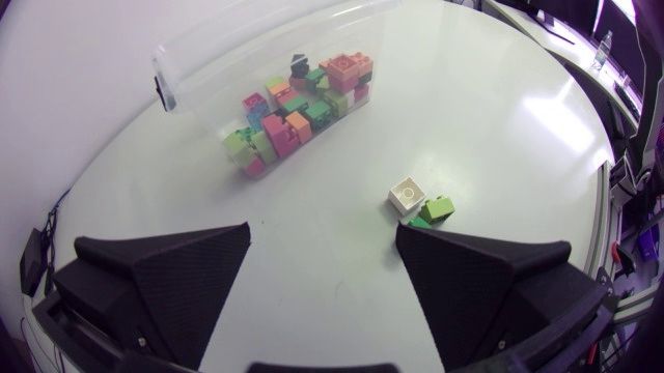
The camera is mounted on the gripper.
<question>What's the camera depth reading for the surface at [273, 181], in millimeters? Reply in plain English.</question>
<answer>Looking through the camera, the surface at [273, 181] is about 304 mm away.</answer>
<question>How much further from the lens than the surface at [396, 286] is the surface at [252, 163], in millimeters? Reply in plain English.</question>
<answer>With the surface at [396, 286] set to zero depth, the surface at [252, 163] sits at 58 mm.</answer>
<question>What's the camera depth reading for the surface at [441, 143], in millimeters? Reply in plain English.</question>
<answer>Judging by eye, the surface at [441, 143] is 311 mm from the camera.</answer>
